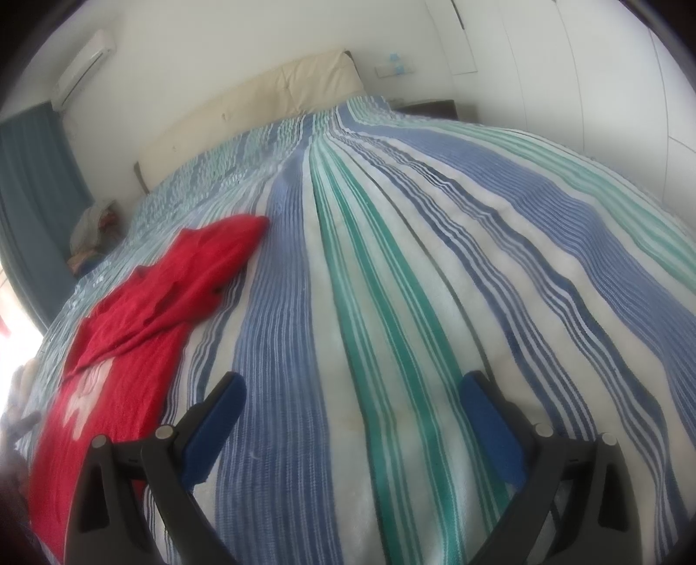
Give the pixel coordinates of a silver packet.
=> I'd need a view that shows the silver packet, and this one doesn't.
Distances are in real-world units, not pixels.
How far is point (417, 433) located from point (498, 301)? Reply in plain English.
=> ~0.065 m
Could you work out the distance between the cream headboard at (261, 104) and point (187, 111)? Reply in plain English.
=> Just about 0.578 m.
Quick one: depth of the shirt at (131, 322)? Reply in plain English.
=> Approximately 0.219 m.
